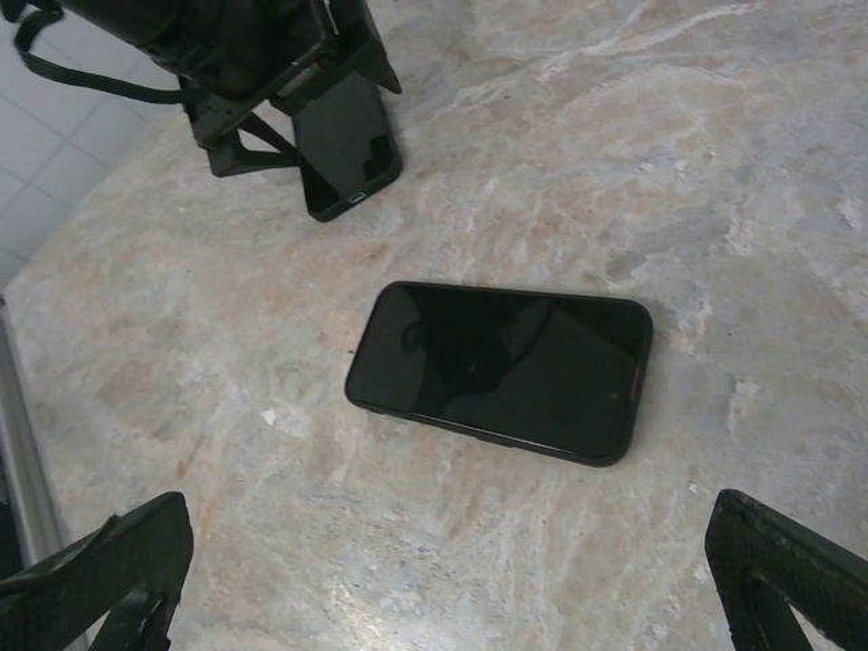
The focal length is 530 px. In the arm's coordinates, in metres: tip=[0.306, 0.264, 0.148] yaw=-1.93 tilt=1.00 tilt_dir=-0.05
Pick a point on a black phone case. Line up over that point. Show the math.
Black phone case: at (625, 440)
Where the gripper would land: (606, 562)
Offset right in the picture ≈ 0.015 m
Offset up in the picture ≈ 0.044 m
Picture right, in the arm's axes = (cos(yaw), sin(yaw)) = (cos(-1.93), sin(-1.93)) = (-0.352, -0.936)
Picture up, in the arm's axes = (-sin(yaw), cos(yaw)) = (0.936, -0.352)
Move = offset right × picture right + offset up × picture up = 0.015 × (-0.352, -0.936) + 0.044 × (0.936, -0.352) = (0.036, -0.030) m
New position = tip + move = (0.306, 0.264) + (0.036, -0.030) = (0.342, 0.234) m
Length of the move = √(0.036² + (-0.030)²) = 0.047 m
Lined up to begin with (within 0.02 m)? 0.047 ≥ 0.02, so no
